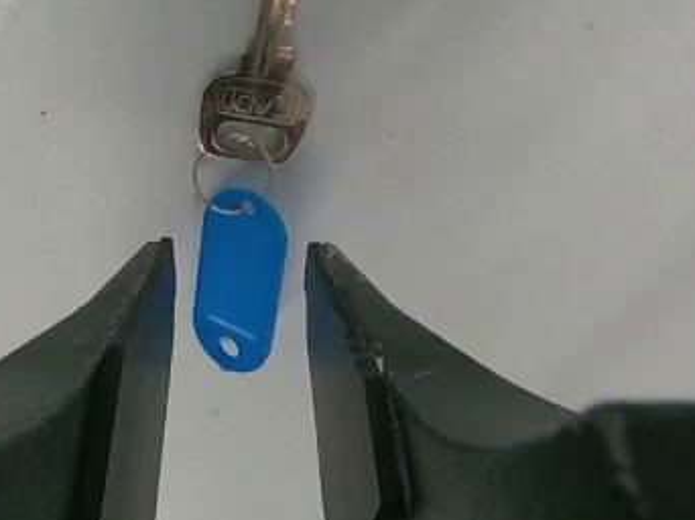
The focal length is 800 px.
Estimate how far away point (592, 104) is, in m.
0.18
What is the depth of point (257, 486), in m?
0.23
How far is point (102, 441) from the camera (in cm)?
7.5
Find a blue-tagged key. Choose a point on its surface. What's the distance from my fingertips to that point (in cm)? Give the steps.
Where the fingertips would meet: at (238, 255), depth ≈ 14.9 cm
Blue-tagged key: at (242, 242), depth ≈ 17.9 cm
Ahead = object depth - fingertip depth = 17.9 - 14.9 = 3.0 cm
Right of the fingertips ≈ 0.1 cm
Down from the fingertips ≈ 0.0 cm
Distance = √(ahead² + right² + down²) = √(3.0² + 0.1² + 0.0²) = 3.0 cm
